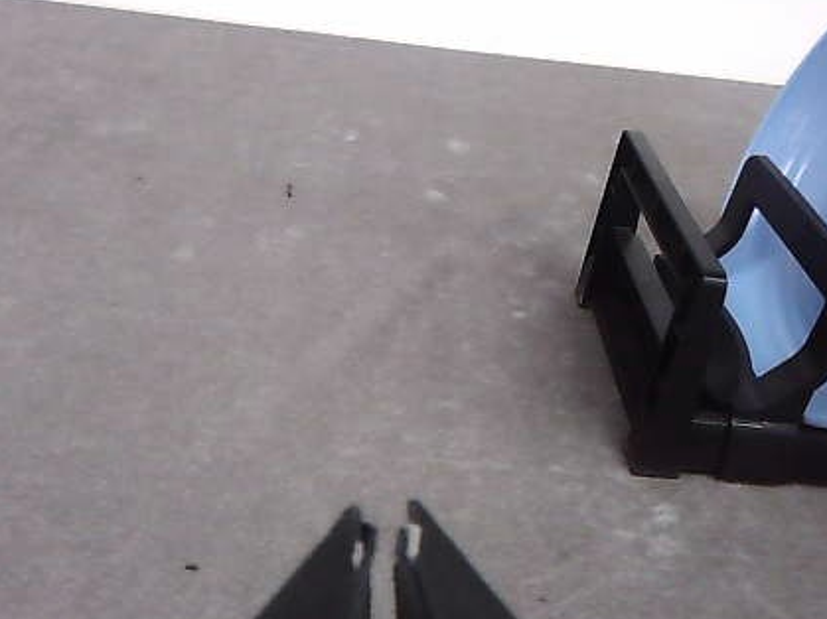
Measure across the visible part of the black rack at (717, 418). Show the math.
Physical size ≈ 10.5 cm
Opposite edges: (775, 484), (800, 195)
Apparent size = sqrt((800 - 775)^2 + (484 - 195)^2) = 290 px
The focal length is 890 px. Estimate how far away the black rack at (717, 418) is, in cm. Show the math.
Distance = focal length * physical size / apparent size = 890 * 10.5 / 290 = 32.2 cm
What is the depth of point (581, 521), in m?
0.29
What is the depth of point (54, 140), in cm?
48.3
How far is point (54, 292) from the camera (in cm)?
36.2
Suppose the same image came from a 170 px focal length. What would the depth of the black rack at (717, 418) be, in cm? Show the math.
Distance = focal length * physical size / apparent size = 170 * 10.5 / 290 = 6.2 cm
